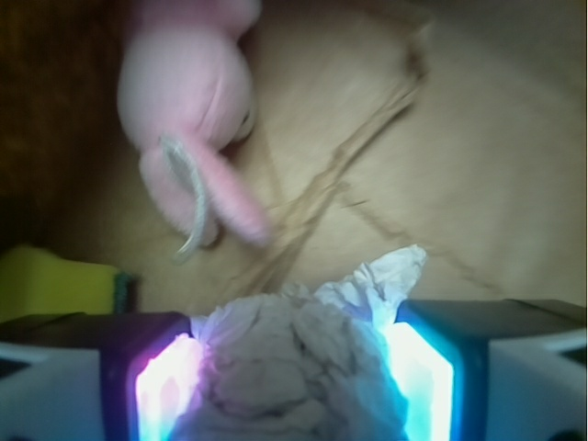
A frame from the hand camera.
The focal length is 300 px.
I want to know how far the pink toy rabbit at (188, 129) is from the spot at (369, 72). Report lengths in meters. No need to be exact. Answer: About 0.07 m apart.
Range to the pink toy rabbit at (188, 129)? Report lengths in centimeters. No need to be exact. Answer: Somewhere near 7 cm.
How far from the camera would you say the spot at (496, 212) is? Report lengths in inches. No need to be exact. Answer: 4 in, roughly.
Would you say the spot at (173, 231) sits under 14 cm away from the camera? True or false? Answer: True.
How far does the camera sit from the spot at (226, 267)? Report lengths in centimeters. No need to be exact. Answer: Close to 10 cm.
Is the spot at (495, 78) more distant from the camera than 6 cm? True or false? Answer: True.
